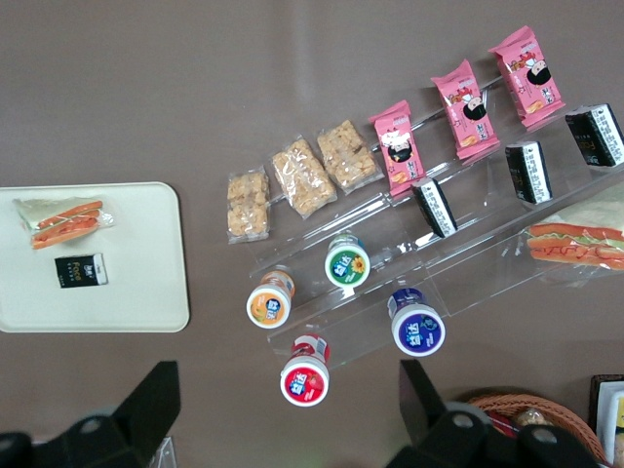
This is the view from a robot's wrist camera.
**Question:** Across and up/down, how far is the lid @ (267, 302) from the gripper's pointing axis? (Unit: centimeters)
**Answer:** left by 5.3, then down by 7.3

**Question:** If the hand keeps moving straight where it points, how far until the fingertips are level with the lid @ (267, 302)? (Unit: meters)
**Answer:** 0.311

